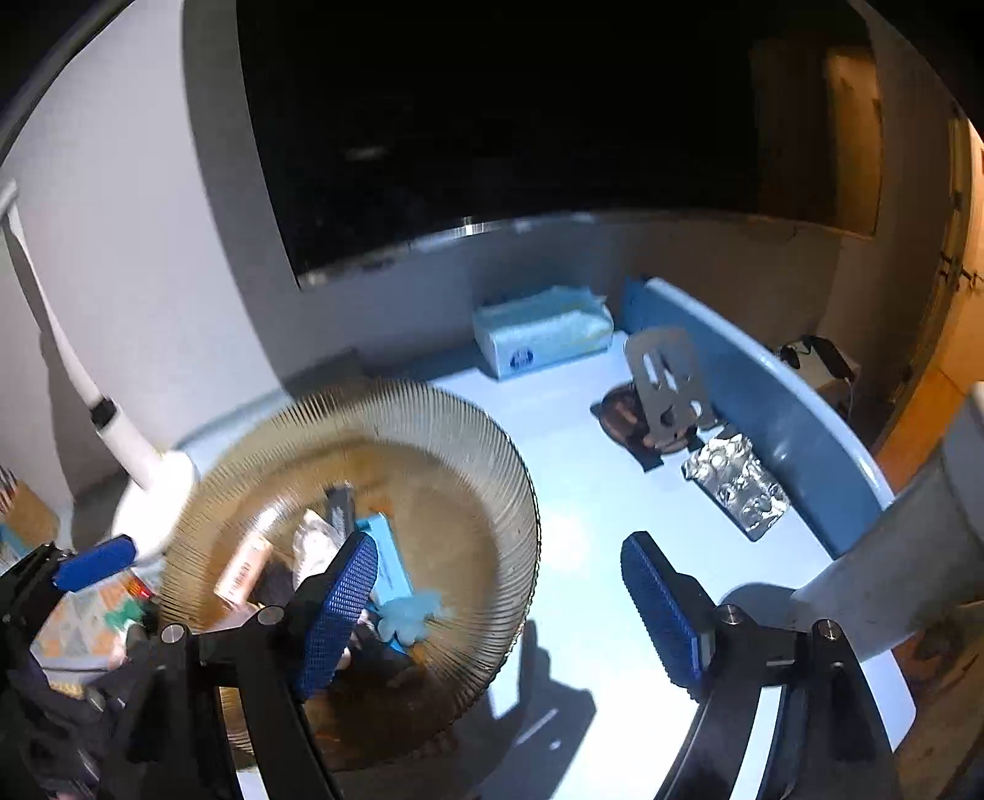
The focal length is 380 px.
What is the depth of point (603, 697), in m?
0.18
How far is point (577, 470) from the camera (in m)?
0.30
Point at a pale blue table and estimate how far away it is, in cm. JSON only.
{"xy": [590, 492], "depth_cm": 28.4}
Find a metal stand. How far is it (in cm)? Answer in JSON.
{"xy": [666, 382], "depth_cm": 27.9}
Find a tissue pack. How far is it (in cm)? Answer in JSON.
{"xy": [541, 336], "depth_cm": 36.9}
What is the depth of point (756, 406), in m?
0.27
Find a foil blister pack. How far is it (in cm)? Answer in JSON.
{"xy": [735, 485], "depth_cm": 25.9}
